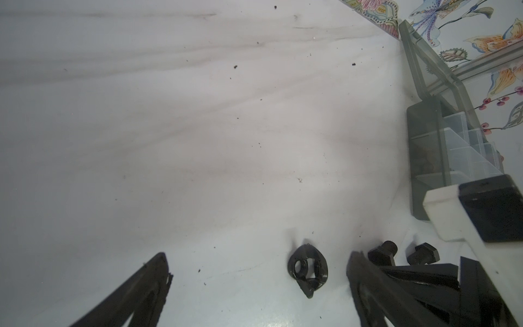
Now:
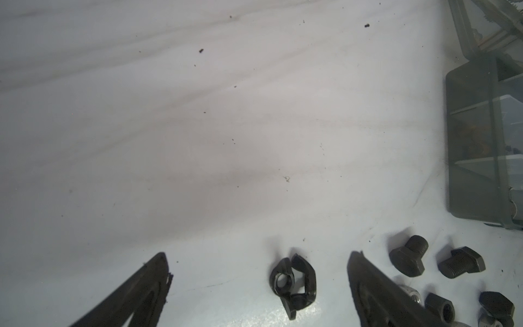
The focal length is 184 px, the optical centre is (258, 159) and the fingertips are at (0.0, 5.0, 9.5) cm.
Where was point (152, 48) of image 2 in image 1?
[196, 59]
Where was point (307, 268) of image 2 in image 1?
[318, 255]
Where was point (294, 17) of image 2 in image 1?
[304, 50]
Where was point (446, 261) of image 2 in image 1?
[412, 255]
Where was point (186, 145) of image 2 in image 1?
[223, 145]
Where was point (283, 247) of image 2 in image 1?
[298, 238]
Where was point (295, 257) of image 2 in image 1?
[308, 246]
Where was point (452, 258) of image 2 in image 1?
[416, 252]
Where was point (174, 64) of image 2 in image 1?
[214, 75]
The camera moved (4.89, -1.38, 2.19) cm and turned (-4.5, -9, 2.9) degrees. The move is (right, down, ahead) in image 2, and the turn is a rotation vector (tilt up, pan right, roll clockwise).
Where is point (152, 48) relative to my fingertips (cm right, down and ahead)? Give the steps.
Match in image 1: (196, 59)
Lens distortion: small
Corrected for the turn = (196, 59) rotated by (4.5, 9, -2.9) degrees = (219, 47)
Shift in x = 219 - 152 = 67 px
Pixels from centre = 219 - 258 = -39 px
Depth = (focal length * move right - pixels from centre * move ahead) / shift = (184 * 4.89 - (-39) * 2.19) / 67 = (899.76 - (-85.41)) / 67 = 985.17 / 67 = 14.7 cm
Right of the camera ~ -8.6 cm
Down from the camera ~ -8.3 cm
Offset = (right, down, depth) - fingertips = (-8.6, -8.3, 14.7) - (0.0, 5.0, 9.5) = (-8.6, -13.3, 5.2) cm
Between the fingers? no
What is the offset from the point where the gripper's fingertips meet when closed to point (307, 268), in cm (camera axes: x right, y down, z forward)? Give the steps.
Match in image 1: (318, 255)
Lens distortion: small
Corrected for the turn = (318, 255) rotated by (4.5, 9, -2.9) degrees = (354, 239)
Shift in x = 354 - 307 = 47 px
Pixels from centre = 354 - 258 = 96 px
Depth = (focal length * move right - pixels from centre * move ahead) / shift = (184 * 4.89 - 96 * 2.19) / 47 = (899.76 - 210.24) / 47 = 689.52 / 47 = 14.7 cm
Right of the camera ~ 3.9 cm
Down from the camera ~ 8.2 cm
Offset = (right, down, depth) - fingertips = (3.9, 8.2, 14.7) - (0.0, 5.0, 9.5) = (3.9, 3.2, 5.2) cm
Between the fingers? no
